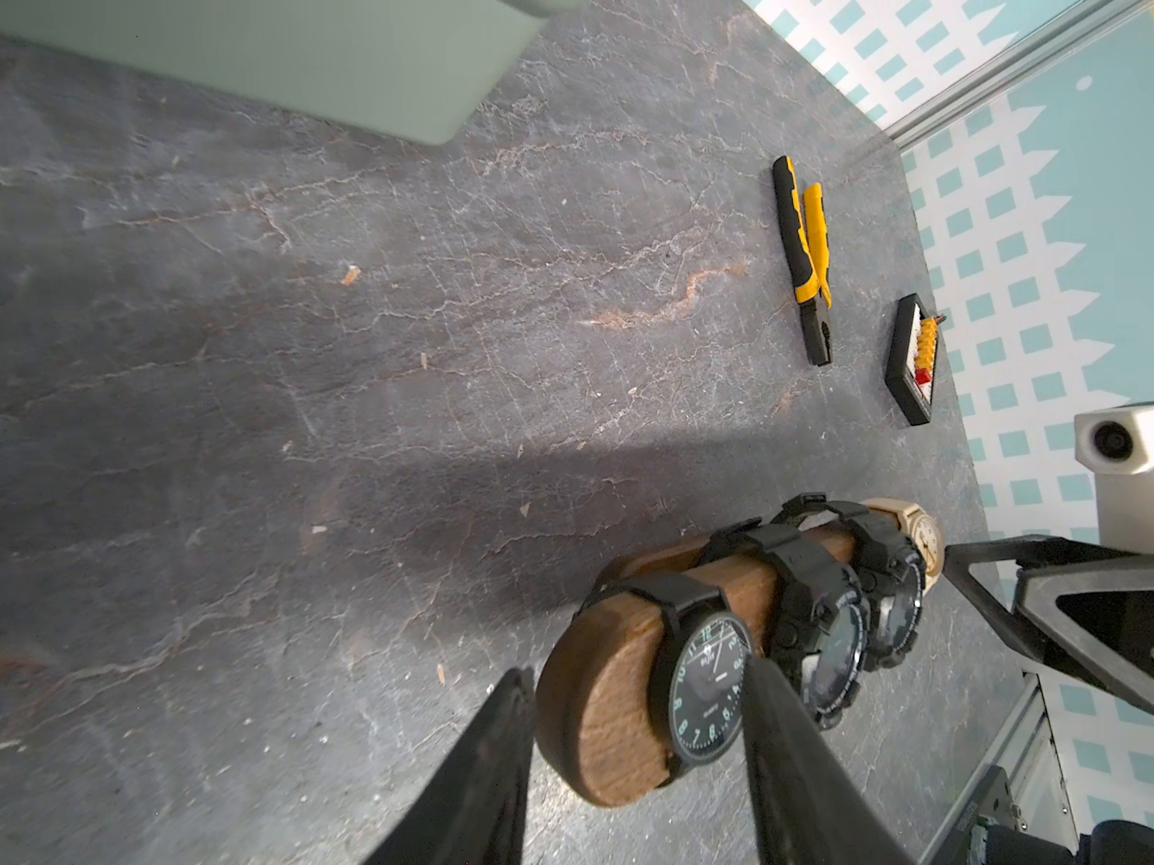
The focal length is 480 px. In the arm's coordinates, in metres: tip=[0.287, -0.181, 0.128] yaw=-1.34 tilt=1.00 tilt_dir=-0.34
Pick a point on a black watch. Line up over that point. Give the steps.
Black watch: pixel (825, 617)
Where the gripper would land: (538, 670)
Offset right in the image ≈ 0.095 m
Offset up in the image ≈ 0.010 m
Image right, in the arm's axes = (cos(yaw), sin(yaw)) = (cos(-1.34), sin(-1.34)) = (0.229, -0.973)
Image up, in the arm's axes = (-sin(yaw), cos(yaw)) = (0.973, 0.229)
Move = offset right * image right + offset up * image up = 0.095 * (0.229, -0.973) + 0.010 * (0.973, 0.229) = (0.031, -0.090) m
New position = tip + move = (0.287, -0.181) + (0.031, -0.090) = (0.318, -0.271) m
Length of the move = sqrt(0.031^2 + (-0.090)^2) = 0.095 m
Lined up already (within 0.02 m)? 0.095 >= 0.02, so no
